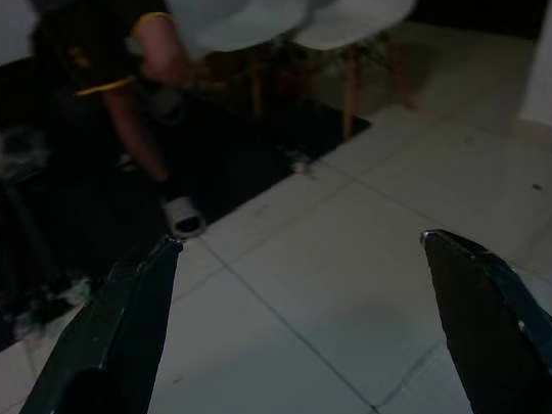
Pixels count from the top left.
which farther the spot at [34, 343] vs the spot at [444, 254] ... the spot at [34, 343]
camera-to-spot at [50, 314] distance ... 114.2 centimetres
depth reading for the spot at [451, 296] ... 9.6 centimetres
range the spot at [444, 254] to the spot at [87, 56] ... 116.2 centimetres
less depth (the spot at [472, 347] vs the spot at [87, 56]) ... the spot at [472, 347]
